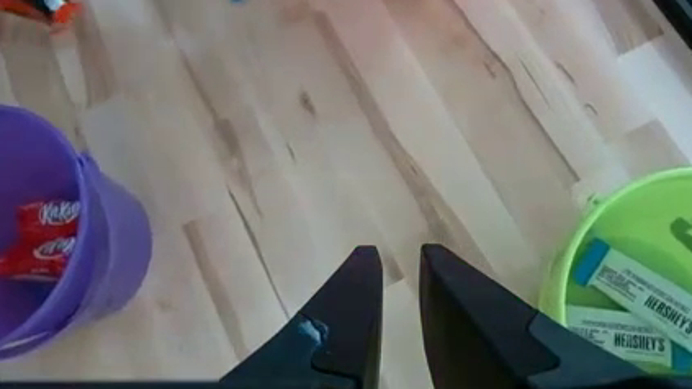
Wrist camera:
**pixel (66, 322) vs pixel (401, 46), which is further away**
pixel (401, 46)

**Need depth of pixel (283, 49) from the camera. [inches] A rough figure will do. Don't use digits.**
seventeen inches

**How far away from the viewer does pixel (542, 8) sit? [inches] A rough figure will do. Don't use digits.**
sixteen inches

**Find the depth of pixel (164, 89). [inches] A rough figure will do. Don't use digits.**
seventeen inches

